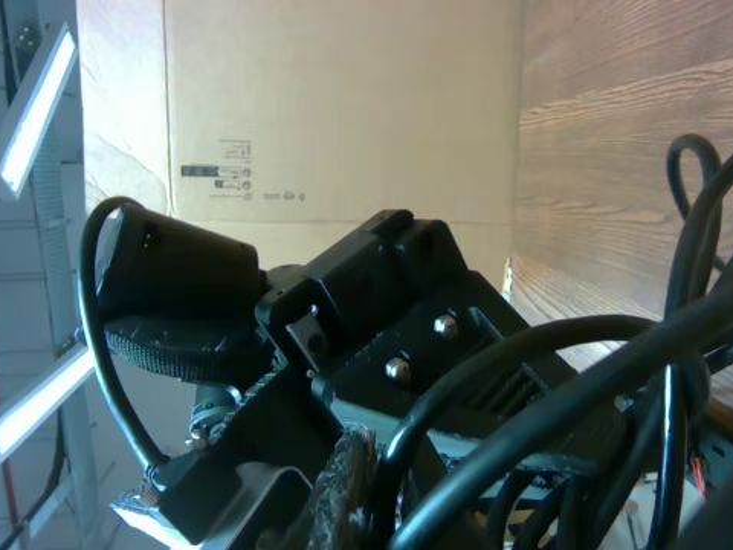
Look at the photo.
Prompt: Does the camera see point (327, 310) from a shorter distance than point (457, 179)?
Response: Yes.

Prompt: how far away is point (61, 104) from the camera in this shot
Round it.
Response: 263 cm.

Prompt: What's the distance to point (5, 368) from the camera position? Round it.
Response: 270 cm.

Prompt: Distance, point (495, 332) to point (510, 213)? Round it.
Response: 92 cm.

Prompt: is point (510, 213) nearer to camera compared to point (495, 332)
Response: No.

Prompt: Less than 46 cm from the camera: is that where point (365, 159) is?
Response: No.

